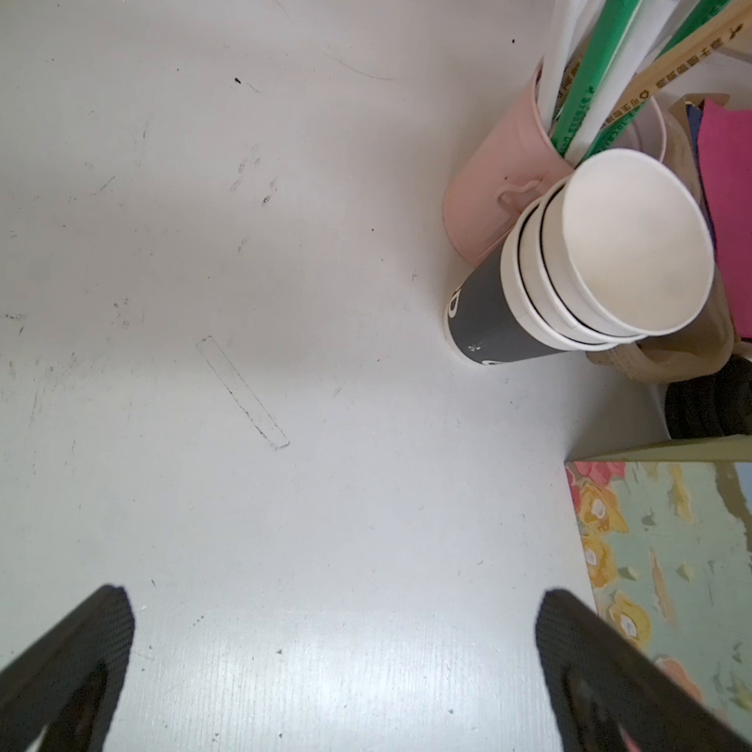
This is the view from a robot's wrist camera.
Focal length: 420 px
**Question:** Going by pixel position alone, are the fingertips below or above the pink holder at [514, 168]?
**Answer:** below

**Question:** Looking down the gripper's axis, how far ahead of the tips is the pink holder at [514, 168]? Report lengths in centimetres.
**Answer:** 22.7 centimeters

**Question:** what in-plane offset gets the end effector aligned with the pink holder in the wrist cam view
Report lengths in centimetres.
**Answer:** 11.3 centimeters to the right / 7.8 centimeters up

